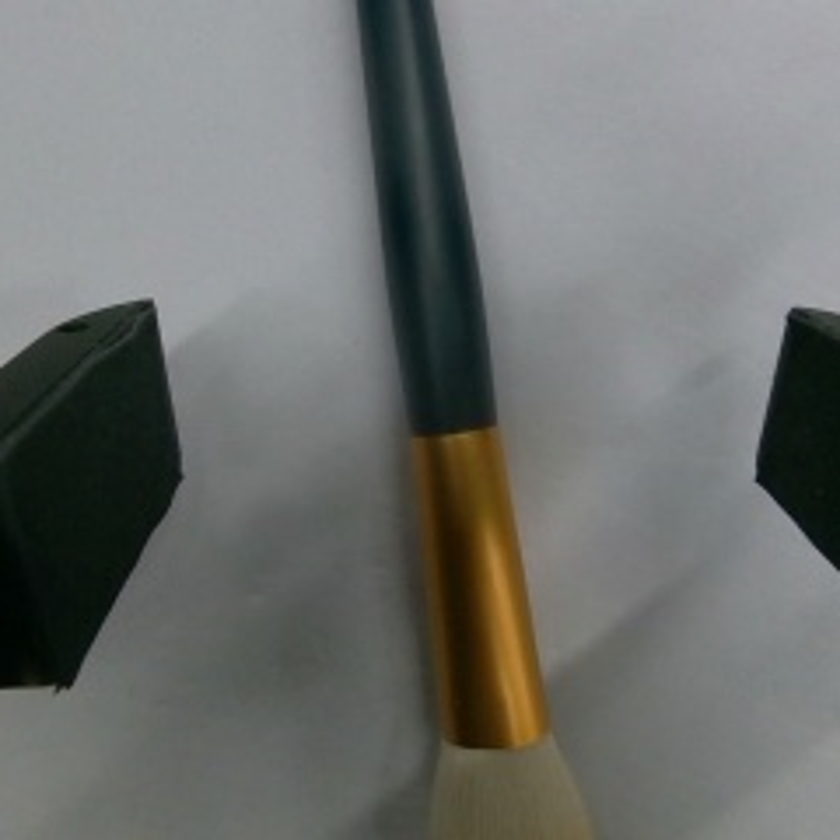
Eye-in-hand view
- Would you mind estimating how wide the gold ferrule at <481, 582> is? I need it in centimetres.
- About 1.4 centimetres.
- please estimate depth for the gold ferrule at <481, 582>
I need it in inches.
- Looks like 4.1 inches.
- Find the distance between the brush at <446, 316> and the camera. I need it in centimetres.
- It's about 10.6 centimetres away.
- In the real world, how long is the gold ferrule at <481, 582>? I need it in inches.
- 1.8 inches or so.
